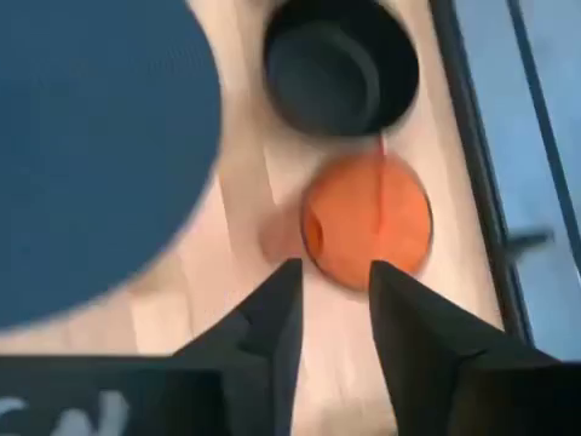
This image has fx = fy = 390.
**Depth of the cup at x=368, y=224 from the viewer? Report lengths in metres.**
0.397

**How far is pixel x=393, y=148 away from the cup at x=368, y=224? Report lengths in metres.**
0.096

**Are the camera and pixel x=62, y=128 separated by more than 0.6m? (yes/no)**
No

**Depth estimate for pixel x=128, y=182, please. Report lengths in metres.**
0.343

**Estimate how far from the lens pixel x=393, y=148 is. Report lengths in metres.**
0.431

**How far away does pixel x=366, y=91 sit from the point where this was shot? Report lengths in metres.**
0.419

